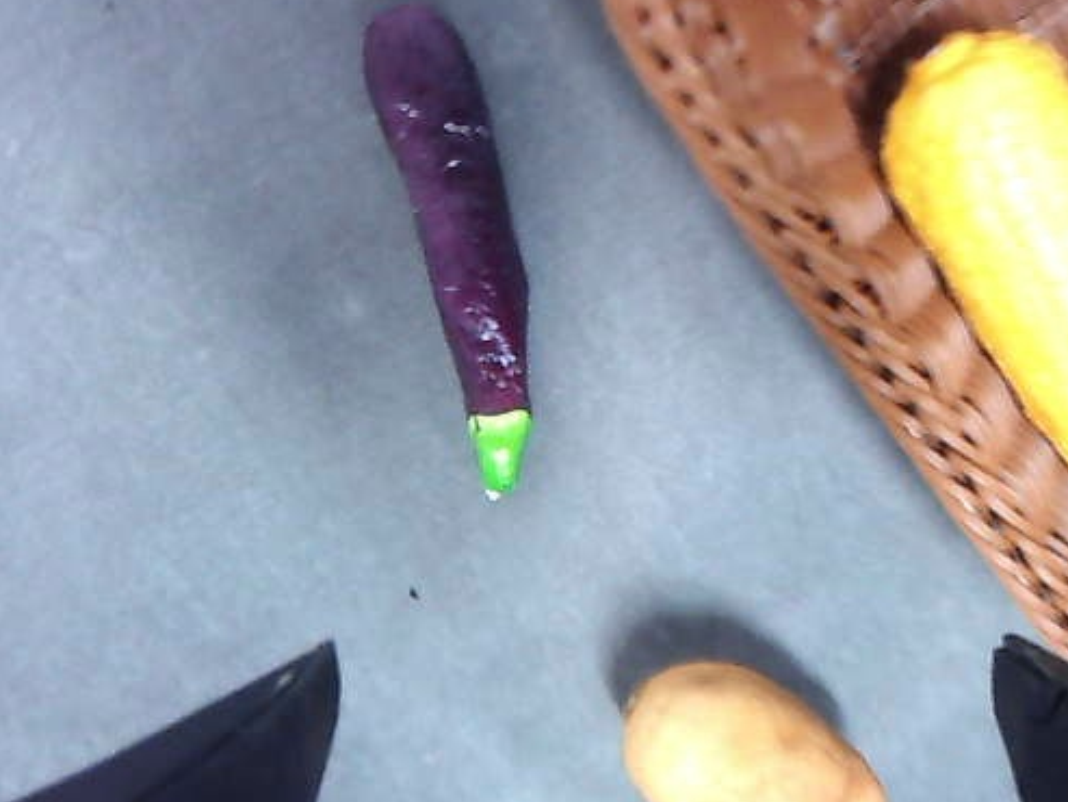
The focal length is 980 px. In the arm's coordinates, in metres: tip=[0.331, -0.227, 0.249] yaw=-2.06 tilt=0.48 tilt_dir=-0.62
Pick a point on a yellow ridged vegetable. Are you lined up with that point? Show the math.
Yellow ridged vegetable: pixel (1053, 267)
Going straight down, the gripper lands at: (629, 623)
Error right in the picture ≈ 0.110 m
Error up in the picture ≈ 0.096 m
Picture right, in the arm's axes = (cos(yaw), sin(yaw)) = (cos(-2.06), sin(-2.06)) = (-0.470, -0.883)
Picture up, in the arm's axes = (-sin(yaw), cos(yaw)) = (0.883, -0.470)
Move = error right × picture right + error up × picture up = 0.110 × (-0.470, -0.883) + 0.096 × (0.883, -0.470) = (0.033, -0.142) m
Goal = tip + move = (0.331, -0.227) + (0.033, -0.142) = (0.364, -0.369) m
Length of the move = √(0.033² + (-0.142)²) = 0.146 m
Lined up (within 0.02 m)? 0.146 ≥ 0.02, so no
